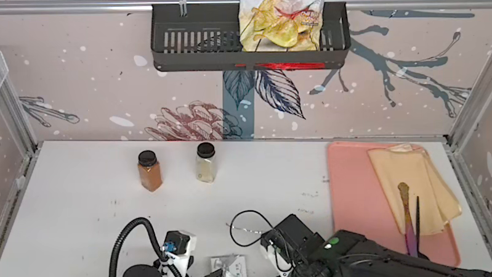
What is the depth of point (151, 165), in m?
1.07
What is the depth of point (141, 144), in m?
1.26
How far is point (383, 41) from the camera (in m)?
1.04
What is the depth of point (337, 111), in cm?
121.5
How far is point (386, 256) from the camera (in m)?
0.59
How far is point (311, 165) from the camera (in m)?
1.17
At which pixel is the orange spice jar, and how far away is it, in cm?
(149, 171), 107.2 cm
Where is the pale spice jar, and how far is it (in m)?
(205, 161), 1.083 m
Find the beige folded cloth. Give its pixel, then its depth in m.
(399, 163), 1.163 m
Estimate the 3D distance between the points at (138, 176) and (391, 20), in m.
0.69
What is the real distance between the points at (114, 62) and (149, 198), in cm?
34.0
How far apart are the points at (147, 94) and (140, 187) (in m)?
0.25
